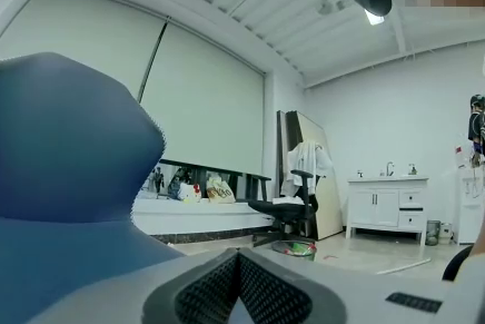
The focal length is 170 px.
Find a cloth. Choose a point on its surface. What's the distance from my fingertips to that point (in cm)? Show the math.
Where the fingertips would meet: at (248, 245), depth ≈ 11.0 cm
Cloth: at (308, 157), depth ≈ 175.1 cm
Ahead = object depth - fingertip depth = 175.1 - 11.0 = 164.1 cm
Right of the fingertips ≈ 77.4 cm
Down from the fingertips ≈ -16.8 cm
Total distance = √(ahead² + right² + down²) = √(164.1² + 77.4² + (-16.8)²) = 182.2 cm
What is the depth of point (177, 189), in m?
1.798
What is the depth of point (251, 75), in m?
2.576
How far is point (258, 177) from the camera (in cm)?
189.5
